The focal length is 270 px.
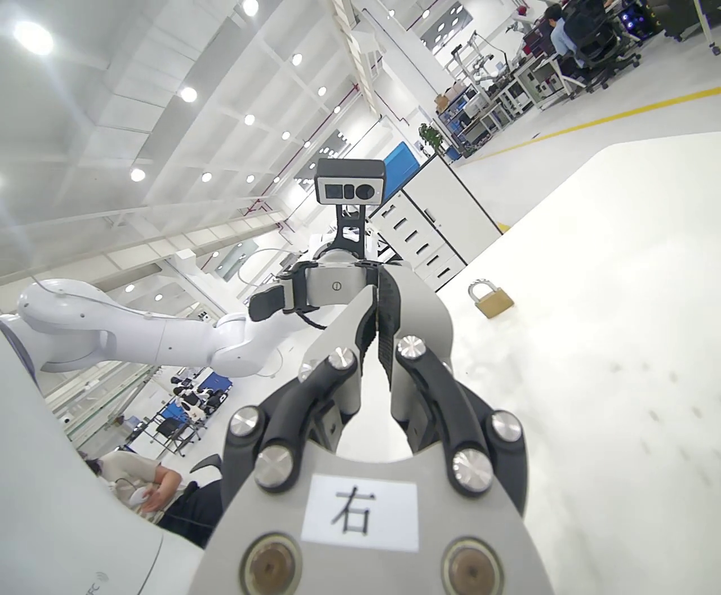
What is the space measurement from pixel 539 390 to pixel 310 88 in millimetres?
6770

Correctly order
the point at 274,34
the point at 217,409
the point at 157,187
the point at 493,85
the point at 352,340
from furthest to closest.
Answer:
the point at 493,85
the point at 217,409
the point at 157,187
the point at 274,34
the point at 352,340

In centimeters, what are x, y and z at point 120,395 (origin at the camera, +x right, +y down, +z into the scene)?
(-430.6, 198.1, 437.5)

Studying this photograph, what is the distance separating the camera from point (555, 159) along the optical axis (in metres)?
2.660

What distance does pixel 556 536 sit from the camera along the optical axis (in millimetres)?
162

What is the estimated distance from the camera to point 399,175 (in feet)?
6.966

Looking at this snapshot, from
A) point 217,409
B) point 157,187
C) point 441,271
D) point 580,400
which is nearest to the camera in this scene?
point 580,400

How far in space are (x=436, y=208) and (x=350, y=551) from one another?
2228mm

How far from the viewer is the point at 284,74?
4.576 metres

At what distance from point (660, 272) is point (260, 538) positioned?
1.170ft

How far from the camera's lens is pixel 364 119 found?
6.437m

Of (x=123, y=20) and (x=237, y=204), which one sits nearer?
(x=123, y=20)

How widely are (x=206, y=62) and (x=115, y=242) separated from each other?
10.425 feet

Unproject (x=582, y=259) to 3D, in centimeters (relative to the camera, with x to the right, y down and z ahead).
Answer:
(27.7, -3.1, 33.1)

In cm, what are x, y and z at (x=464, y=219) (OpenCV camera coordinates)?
(78.8, -50.5, 209.5)

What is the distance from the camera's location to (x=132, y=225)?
4269 millimetres

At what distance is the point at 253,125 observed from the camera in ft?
16.017

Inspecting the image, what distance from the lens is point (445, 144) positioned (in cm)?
619.0

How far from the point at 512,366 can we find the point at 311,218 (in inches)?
240.32

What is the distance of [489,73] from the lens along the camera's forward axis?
5.231 metres

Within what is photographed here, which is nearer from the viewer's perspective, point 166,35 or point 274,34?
point 166,35

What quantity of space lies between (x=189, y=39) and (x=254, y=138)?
2307 millimetres

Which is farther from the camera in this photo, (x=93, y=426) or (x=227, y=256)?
(x=227, y=256)
